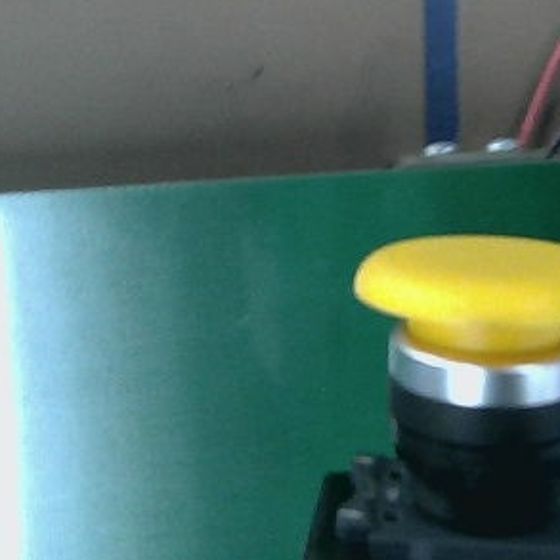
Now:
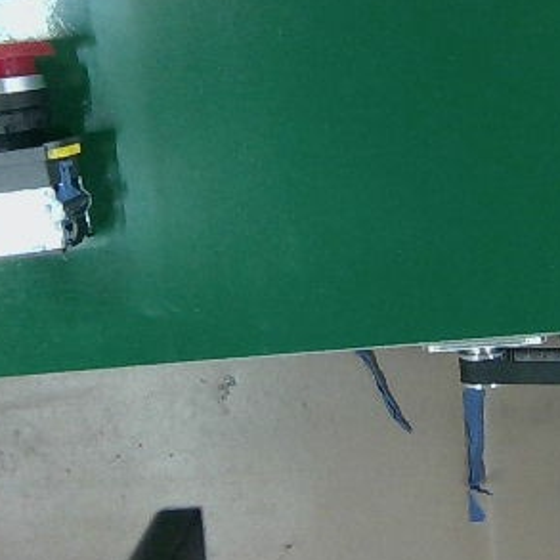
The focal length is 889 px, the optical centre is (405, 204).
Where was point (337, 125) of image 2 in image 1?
[258, 447]
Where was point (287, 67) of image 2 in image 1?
[176, 350]
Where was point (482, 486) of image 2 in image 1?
out of view
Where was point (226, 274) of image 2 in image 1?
out of view
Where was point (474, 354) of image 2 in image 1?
out of view
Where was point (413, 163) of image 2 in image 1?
hidden
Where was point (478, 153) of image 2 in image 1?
hidden
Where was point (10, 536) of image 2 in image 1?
out of view
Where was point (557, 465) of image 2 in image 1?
out of view
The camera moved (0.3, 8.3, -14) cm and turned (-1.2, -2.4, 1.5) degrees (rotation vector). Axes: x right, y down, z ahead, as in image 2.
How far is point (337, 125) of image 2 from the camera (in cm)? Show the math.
Match in image 1: (258, 447)
Lens distortion: small
With the camera's turn undone = (258, 447) rotated by (1.2, 2.4, -1.5) degrees = (303, 429)
Shift in y = 429 - 125 = 304 px
Pixels from centre = 429 - 204 = 225 px
Depth = (focal length * move down - pixels from centre * move ahead) / shift = (889 * 8.3 - 225 * (-14)) / 304 = (7378.7 - (-3150)) / 304 = 10528.7 / 304 = 34.6 cm
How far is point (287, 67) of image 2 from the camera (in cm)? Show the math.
Match in image 1: (176, 350)
Lens distortion: small
With the camera's turn undone = (176, 350) rotated by (1.2, 2.4, -1.5) degrees = (220, 335)
Shift in y = 335 - 67 = 268 px
Pixels from centre = 335 - 204 = 131 px
Depth = (focal length * move down - pixels from centre * move ahead) / shift = (889 * 8.3 - 131 * (-14)) / 268 = (7378.7 - (-1834)) / 268 = 9212.7 / 268 = 34.4 cm
